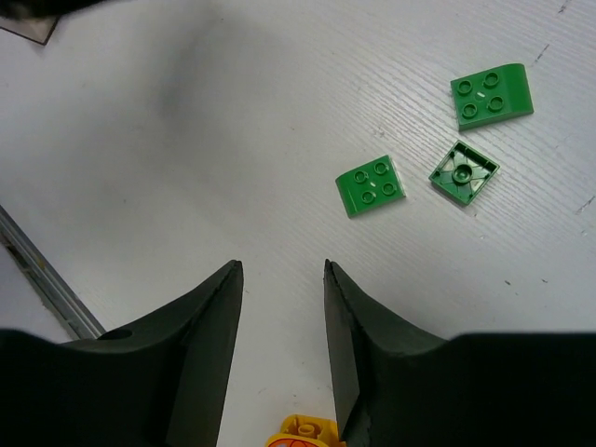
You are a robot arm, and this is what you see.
Q: In pixel coordinates with the origin at the top-left and y increasing downward, which has the larger y value: the small green plastic brick at (489, 97) or the small green lego at (464, 171)?
A: The small green lego
Q: Drag the small green plastic brick at (489, 97) horizontally toward the nearest side edge of the frame. Which of its sides is at the back, left or right?
A: Left
Q: Trimming the image from the top edge downward, which of the small green plastic brick at (489, 97) or the small green lego at (464, 171) stays visible longer?
A: The small green lego
Q: Which way should the camera pan to push the small green plastic brick at (489, 97) out of the frame as quickly as possible: right or left?
A: Left
